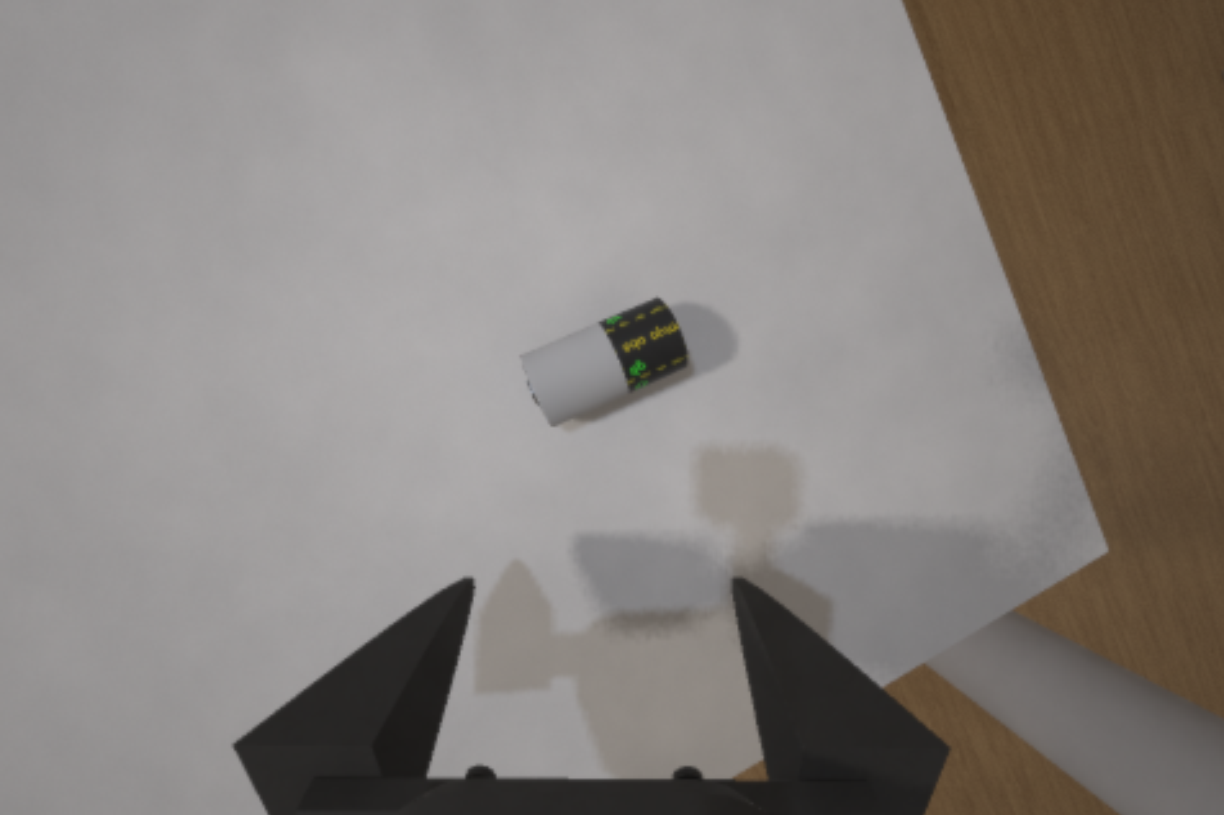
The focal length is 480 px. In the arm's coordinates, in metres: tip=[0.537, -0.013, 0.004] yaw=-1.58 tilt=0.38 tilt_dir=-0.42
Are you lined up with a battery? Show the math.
Battery: at (605, 361)
Where the gripper would land: (591, 539)
Gap right in the image ≈ 0.003 m
Gap up in the image ≈ 0.065 m
Image right, in the arm's axes = (cos(yaw), sin(yaw)) = (cos(-1.58), sin(-1.58)) = (-0.009, -1.000)
Image up, in the arm's axes = (-sin(yaw), cos(yaw)) = (1.000, -0.009)
Move = gap right · image right + gap up · image up = 0.003 · (-0.009, -1.000) + 0.065 · (1.000, -0.009) = (0.065, -0.004) m
Target = tip + move = (0.537, -0.013) + (0.065, -0.004) = (0.602, -0.017) m
Length of the move = √(0.065² + (-0.004)²) = 0.065 m
Lined up (within 0.02 m)? 0.065 ≥ 0.02, so no
